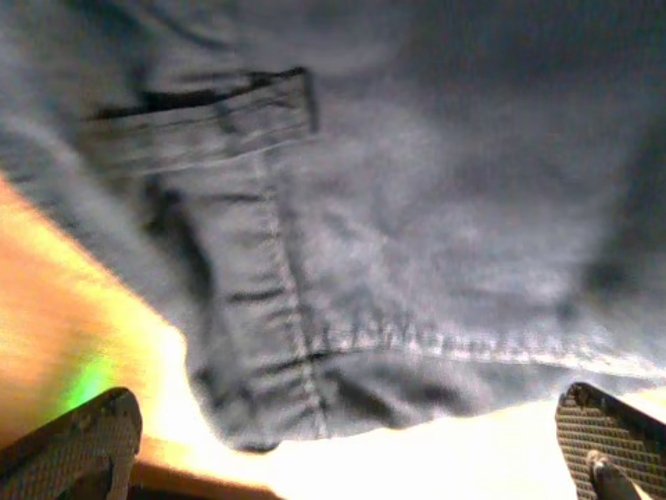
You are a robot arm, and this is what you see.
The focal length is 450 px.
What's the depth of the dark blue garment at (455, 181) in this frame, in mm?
94 mm.
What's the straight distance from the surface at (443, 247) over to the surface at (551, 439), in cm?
roughly 10 cm
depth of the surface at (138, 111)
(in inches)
Somewhere near 4 in.
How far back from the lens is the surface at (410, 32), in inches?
Around 3 in.
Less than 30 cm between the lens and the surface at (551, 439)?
Yep.
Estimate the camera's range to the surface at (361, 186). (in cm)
It's 10 cm away.
